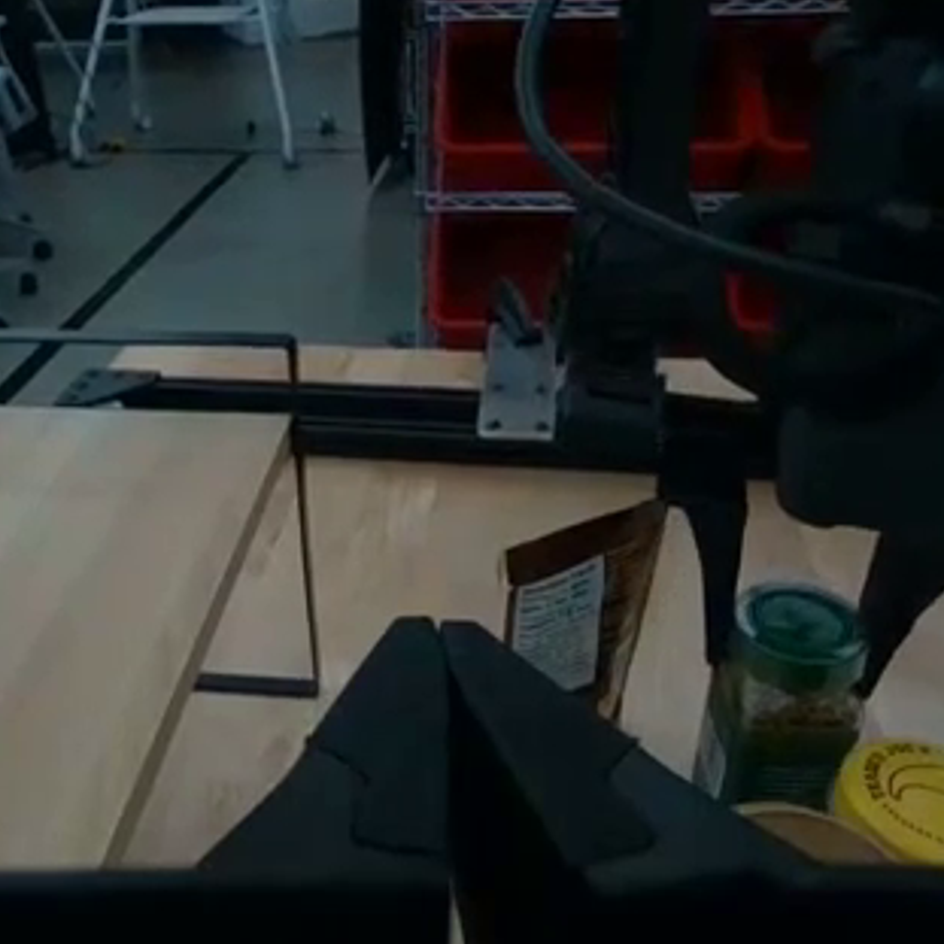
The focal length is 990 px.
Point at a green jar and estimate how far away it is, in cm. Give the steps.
Location: (784, 705)
Opposite edges: (713, 683), (862, 710)
Apparent size = √((862 − 713)² + (710 − 683)²) = 151 px
Actual size ≈ 5.2 cm
Depth = focal length × actual size ÷ apparent size = 990 × 5.2 ÷ 151 = 34.1 cm
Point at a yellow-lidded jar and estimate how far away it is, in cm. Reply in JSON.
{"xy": [918, 796], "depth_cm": 26.8}
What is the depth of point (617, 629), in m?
0.40
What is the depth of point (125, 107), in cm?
514.3
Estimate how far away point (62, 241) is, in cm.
367.5
